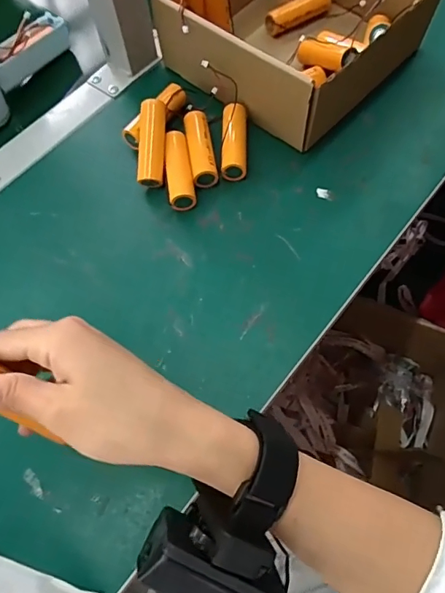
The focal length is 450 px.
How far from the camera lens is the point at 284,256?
36.5 centimetres

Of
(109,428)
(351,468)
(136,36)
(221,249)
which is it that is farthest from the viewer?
(351,468)

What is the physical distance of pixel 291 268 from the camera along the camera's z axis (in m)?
0.361

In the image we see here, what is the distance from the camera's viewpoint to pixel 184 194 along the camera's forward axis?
376mm

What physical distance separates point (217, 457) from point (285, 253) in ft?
0.648

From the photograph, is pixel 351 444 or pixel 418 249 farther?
pixel 418 249

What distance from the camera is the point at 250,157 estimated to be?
40.7 cm

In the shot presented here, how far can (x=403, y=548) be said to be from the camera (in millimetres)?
241

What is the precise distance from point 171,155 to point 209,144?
3.4cm

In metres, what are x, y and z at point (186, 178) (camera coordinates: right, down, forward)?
(-0.030, -0.100, 0.383)

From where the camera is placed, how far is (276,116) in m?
0.393

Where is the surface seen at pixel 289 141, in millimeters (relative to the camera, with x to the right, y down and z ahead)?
(60, -138, 404)

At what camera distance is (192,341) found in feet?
1.115

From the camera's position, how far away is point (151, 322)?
344 mm

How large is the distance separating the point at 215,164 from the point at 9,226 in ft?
0.596

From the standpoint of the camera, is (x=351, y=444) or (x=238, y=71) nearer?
(x=238, y=71)

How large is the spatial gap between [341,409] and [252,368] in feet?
1.862

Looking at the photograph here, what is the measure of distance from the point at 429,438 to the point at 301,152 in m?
0.647

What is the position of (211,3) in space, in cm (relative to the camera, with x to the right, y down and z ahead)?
(-1.1, -27.4, 42.4)

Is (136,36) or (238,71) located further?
(136,36)

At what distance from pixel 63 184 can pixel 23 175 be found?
0.038 m

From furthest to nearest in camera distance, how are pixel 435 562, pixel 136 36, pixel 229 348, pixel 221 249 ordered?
1. pixel 136 36
2. pixel 221 249
3. pixel 229 348
4. pixel 435 562

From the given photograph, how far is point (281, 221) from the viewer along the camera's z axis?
14.96 inches
